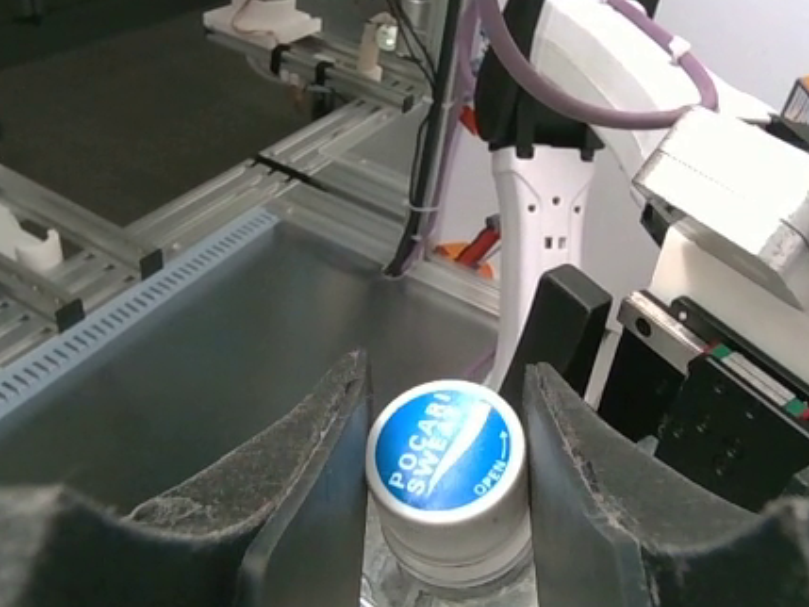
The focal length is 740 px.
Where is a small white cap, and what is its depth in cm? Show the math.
Location: (445, 462)
Edge pixels: (441, 381), (452, 584)
Size in pixels = sqrt((452 - 441)**2 + (584 - 381)**2) = 203 px
Physical size ~ 3.6 cm
Depth = focal length * physical size / size in pixels = 740 * 3.6 / 203 = 13.1 cm
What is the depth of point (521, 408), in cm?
21.4
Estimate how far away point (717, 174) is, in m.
0.161
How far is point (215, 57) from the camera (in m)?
3.207
